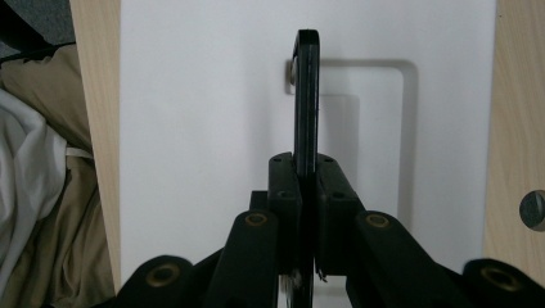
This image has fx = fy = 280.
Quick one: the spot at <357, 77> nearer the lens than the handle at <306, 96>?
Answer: No
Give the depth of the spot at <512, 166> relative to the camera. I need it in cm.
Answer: Approx. 33.5 cm
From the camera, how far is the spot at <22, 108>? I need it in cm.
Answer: Approx. 39.3 cm
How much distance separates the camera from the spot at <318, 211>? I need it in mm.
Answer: Approx. 83 mm
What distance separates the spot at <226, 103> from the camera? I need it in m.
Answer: Approx. 0.179 m
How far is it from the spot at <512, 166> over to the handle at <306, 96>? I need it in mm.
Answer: Approx. 374 mm
